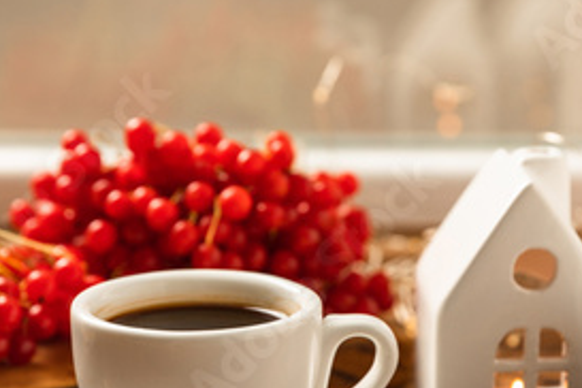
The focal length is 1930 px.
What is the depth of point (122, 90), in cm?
93.9
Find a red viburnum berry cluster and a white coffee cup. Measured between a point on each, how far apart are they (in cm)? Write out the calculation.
Red viburnum berry cluster: pixel (207, 212), depth ≈ 69.5 cm
White coffee cup: pixel (212, 386), depth ≈ 53.7 cm
Gap in the image plane ≈ 5.6 cm
Depth gap = 69.5 − 53.7 = 15.8 cm
Total distance = √(gap in the image plane² + depth gap²) = √(5.6² + 15.8²) = 16.8 cm
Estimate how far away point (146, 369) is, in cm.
53.9
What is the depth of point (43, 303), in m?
0.68
